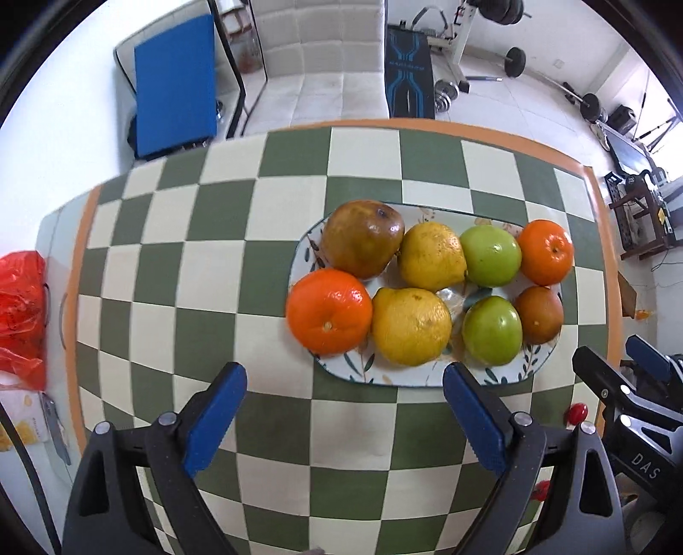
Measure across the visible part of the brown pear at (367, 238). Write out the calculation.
Actual span ≈ 5.7 cm
Opposite edges: (326, 222), (397, 251)
Span in pixels = √((397 - 326)² + (251 - 222)²) = 77 px
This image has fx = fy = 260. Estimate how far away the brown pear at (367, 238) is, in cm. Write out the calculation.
Distance = focal length × actual span / span in pixels = 260 × 5.7 / 77 = 19.2 cm
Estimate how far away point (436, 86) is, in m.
1.07
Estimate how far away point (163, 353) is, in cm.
24.4
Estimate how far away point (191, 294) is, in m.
0.25
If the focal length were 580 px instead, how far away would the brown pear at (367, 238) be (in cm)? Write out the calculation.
Distance = focal length × actual span / span in pixels = 580 × 5.7 / 77 = 42.9 cm
